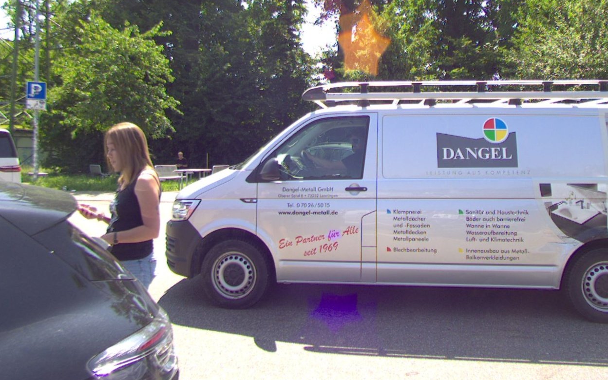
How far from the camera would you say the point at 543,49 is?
17530mm

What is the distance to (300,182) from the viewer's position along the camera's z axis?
4.55 metres

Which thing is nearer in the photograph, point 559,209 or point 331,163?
point 559,209

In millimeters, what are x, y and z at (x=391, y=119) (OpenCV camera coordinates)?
(825, -635, 4487)

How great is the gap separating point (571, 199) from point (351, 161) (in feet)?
6.59

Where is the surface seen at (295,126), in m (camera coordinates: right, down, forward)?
(-0.07, -0.59, 4.59)

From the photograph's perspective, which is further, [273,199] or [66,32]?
[66,32]

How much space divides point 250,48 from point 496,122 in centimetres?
2736

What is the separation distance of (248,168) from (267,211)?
0.43 meters

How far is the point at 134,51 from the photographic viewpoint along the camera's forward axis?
17895 millimetres

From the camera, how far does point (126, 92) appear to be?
18.3m

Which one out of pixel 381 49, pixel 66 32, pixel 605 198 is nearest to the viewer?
pixel 605 198

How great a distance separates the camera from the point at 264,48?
26.4 metres

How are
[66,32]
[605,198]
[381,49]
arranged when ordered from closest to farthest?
[605,198], [381,49], [66,32]

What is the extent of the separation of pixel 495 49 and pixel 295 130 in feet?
79.9

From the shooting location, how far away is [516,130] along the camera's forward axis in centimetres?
432

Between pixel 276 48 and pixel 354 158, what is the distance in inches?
866

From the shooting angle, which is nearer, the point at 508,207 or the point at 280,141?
the point at 508,207

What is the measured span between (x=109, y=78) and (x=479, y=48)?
1833 cm

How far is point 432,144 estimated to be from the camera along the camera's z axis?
441cm

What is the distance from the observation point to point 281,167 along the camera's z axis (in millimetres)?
4219

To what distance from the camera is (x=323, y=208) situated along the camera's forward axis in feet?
14.7

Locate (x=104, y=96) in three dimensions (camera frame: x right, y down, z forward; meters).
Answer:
(-7.46, -3.40, 18.36)
